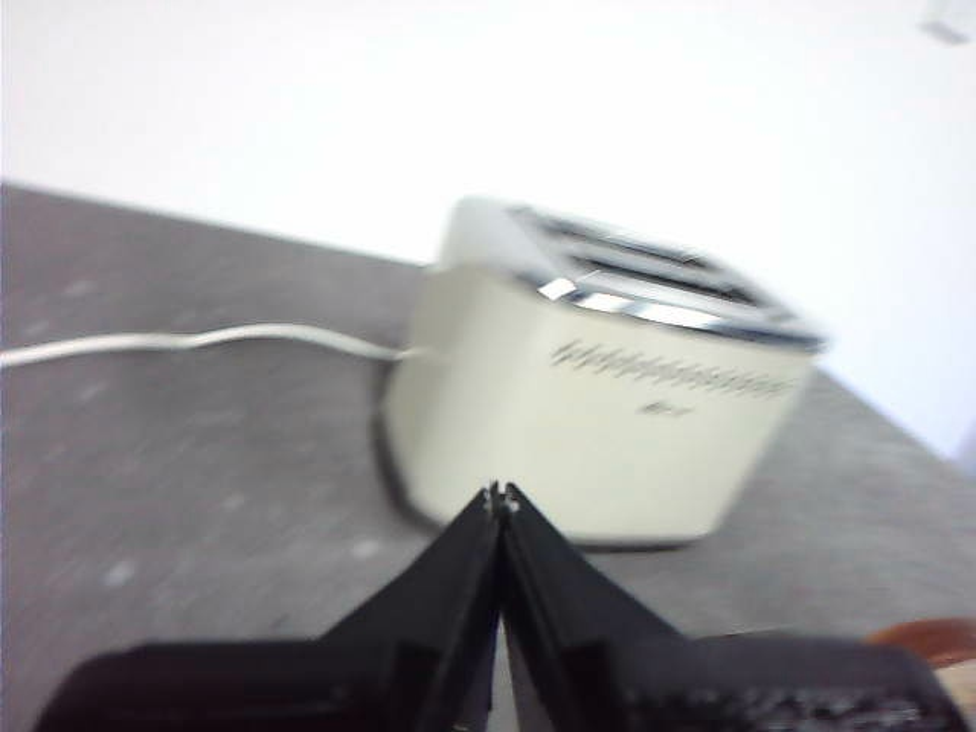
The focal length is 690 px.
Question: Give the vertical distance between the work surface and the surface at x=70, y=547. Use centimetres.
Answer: 0.0

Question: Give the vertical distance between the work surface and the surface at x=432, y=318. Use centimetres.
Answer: 11.5

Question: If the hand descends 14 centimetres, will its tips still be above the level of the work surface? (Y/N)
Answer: Y

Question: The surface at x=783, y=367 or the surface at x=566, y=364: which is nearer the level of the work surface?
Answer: surface at x=566, y=364

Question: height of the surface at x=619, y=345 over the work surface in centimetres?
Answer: 15.8

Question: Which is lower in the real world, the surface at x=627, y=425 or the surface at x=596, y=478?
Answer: surface at x=596, y=478

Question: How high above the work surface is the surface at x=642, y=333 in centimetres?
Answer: 16.6

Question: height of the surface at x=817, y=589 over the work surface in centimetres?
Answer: 0.0

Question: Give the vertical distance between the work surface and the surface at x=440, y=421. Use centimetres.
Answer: 7.5

